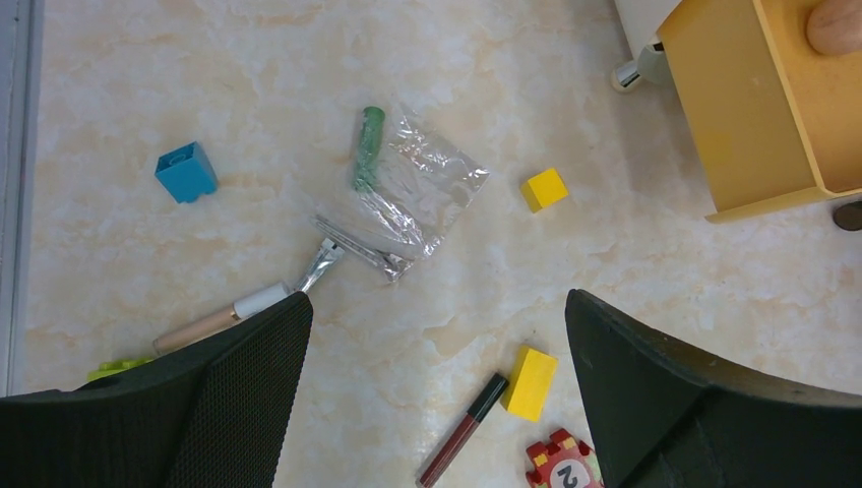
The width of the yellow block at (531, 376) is thirty millimetres.
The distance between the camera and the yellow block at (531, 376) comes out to three hundred twenty-eight millimetres.
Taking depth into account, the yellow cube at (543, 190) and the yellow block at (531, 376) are one hundred forty-three millimetres apart.
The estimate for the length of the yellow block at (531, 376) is forty-nine millimetres.
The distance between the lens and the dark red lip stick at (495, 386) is three hundred thirty-seven millimetres.
